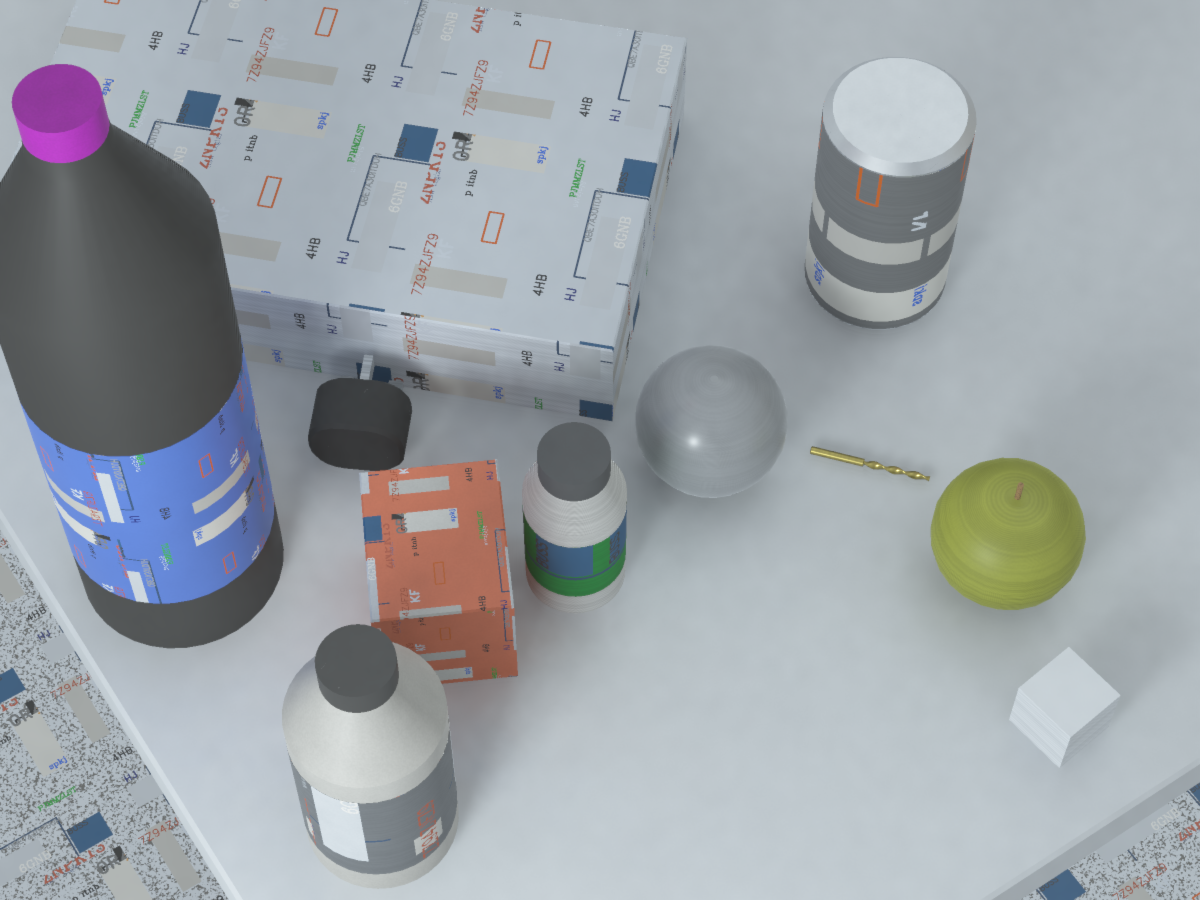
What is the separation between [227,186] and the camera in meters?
1.163

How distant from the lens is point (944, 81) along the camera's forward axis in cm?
111.1

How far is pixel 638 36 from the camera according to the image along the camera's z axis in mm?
1210

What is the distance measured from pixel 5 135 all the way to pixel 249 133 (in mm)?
147

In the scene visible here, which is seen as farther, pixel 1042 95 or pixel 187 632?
pixel 1042 95

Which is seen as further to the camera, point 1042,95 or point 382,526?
point 1042,95

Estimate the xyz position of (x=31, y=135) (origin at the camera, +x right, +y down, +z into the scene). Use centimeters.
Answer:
(-18.9, -10.5, 85.8)

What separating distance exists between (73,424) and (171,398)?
39 millimetres

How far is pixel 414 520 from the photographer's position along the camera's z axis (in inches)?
41.89

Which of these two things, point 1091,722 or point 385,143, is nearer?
point 1091,722

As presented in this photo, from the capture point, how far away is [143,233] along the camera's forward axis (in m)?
0.895

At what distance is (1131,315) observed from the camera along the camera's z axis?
1.195m

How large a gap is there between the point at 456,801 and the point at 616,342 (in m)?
0.215

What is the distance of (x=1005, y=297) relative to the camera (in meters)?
1.200

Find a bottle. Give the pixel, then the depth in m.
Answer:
(133, 371), 0.926 m

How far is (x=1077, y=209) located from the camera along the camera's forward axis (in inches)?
48.34

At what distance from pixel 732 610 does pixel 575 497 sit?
0.109 meters

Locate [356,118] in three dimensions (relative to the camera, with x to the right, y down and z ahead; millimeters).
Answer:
(-112, -152, 1184)
